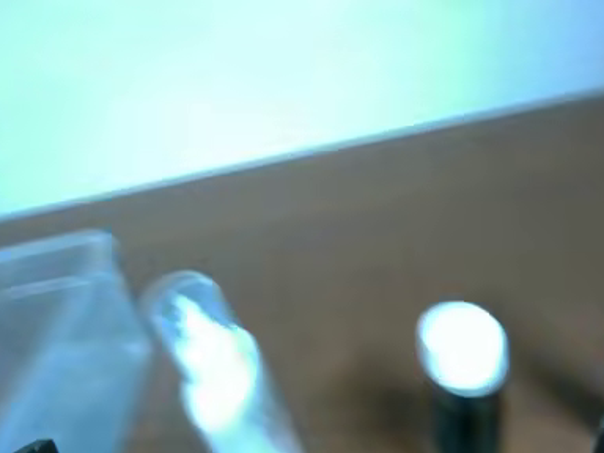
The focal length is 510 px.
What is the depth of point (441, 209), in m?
0.46
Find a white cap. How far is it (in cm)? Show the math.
Location: (461, 335)
Edges: (462, 302), (462, 395)
Size in pixels = 395 - 302 = 93 px
True size ≈ 3.6 cm
Depth = focal length * true size / size in pixels = 510 * 3.6 / 93 = 19.7 cm
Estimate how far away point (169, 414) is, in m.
0.35
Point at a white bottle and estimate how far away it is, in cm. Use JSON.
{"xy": [235, 408], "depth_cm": 21.9}
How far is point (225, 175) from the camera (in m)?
0.62
